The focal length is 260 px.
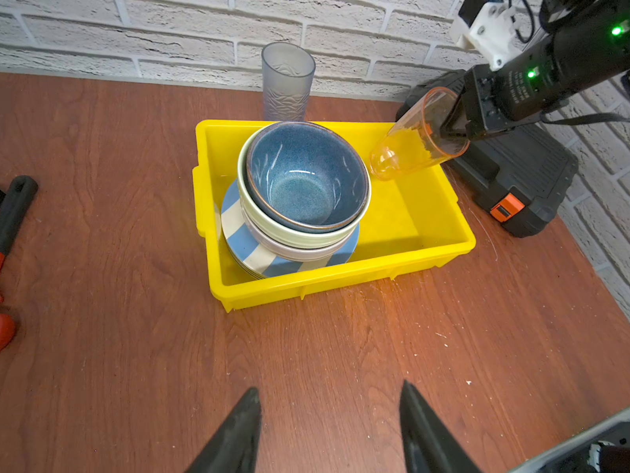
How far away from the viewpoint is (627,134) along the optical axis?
20.53 inches

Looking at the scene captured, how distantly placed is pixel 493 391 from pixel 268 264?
0.386 m

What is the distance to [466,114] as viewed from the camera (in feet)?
1.015

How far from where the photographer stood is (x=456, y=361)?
1.290ft

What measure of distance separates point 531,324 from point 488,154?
31.6 centimetres

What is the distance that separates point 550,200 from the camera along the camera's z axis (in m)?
0.497

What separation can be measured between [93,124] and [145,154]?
9.8 cm

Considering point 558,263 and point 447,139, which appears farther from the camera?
point 558,263

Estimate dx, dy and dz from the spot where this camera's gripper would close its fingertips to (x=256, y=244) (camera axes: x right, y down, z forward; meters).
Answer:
(-0.081, -0.042, 0.265)

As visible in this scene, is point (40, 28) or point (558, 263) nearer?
point (40, 28)

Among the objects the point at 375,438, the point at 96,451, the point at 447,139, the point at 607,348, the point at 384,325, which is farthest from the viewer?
the point at 607,348

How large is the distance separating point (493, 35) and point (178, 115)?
0.502 meters

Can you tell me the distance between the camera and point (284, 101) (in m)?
0.436

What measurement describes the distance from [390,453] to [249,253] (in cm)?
29.8

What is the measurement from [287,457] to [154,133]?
1.659 feet

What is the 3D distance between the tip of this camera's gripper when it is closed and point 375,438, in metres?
0.308

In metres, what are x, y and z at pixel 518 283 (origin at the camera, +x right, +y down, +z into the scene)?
(0.398, 0.086, 0.488)

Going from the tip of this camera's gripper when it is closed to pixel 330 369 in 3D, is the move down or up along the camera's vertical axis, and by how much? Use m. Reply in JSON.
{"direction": "down", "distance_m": 0.115}

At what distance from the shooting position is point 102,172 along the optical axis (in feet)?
1.407

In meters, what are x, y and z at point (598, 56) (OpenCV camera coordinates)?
(0.240, -0.143, 0.213)

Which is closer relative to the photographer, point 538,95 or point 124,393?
point 538,95

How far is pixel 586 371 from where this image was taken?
1.411 feet

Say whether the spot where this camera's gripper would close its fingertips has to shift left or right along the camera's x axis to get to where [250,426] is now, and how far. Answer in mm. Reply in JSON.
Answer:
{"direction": "left", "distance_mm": 25}

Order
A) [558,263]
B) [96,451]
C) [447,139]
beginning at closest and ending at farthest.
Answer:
[96,451] → [447,139] → [558,263]

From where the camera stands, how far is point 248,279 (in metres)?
0.372

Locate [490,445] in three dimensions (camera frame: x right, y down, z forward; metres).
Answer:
(0.246, 0.274, 0.346)

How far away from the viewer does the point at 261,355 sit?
34.7 centimetres
